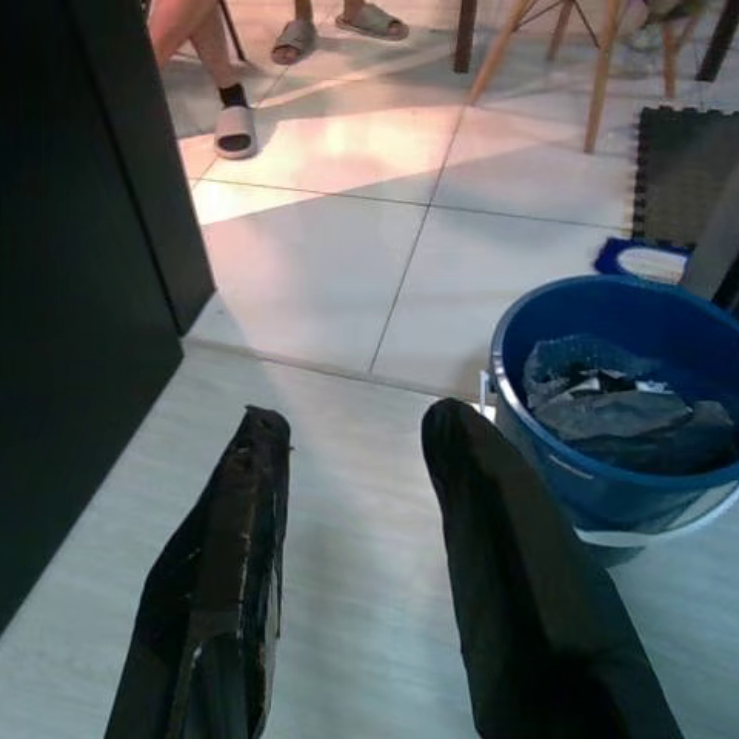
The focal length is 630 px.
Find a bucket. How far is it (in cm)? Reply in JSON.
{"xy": [642, 522], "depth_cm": 67.9}
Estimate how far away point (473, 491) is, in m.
0.082
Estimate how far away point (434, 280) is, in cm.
116.9
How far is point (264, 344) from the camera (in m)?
1.100
